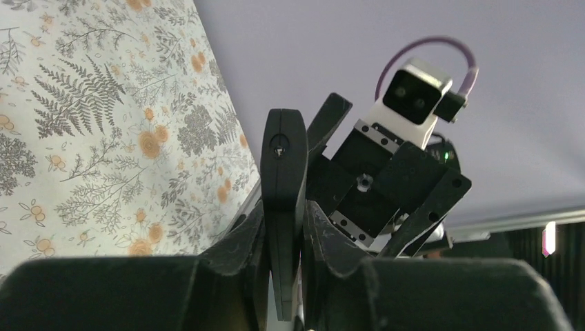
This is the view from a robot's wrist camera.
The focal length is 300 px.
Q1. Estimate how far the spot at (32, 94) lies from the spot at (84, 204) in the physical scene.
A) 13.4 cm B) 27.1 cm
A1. A

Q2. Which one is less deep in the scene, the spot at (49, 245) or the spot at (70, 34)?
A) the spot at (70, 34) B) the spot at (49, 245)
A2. B

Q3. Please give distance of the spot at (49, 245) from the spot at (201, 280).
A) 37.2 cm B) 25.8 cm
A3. A

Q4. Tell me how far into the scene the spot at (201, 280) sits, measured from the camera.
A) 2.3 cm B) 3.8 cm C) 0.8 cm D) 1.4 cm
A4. B

